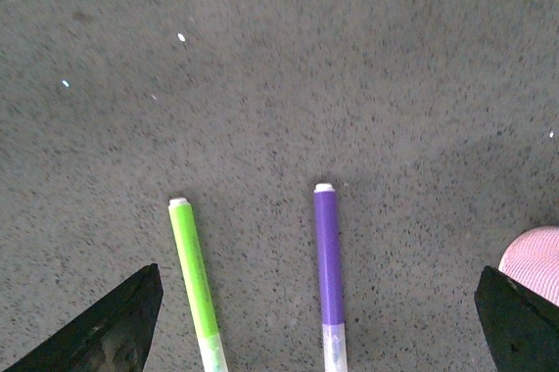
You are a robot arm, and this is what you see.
Question: How far forward, along the gripper's axis, is the green pen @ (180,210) from the tips of the jaws? (in millimeters) Digits only.
Answer: 154

Question: Estimate how far the green pen sits to the left or right of the gripper tips. (in millimeters) Digits only. Count right as positive.
Answer: -78

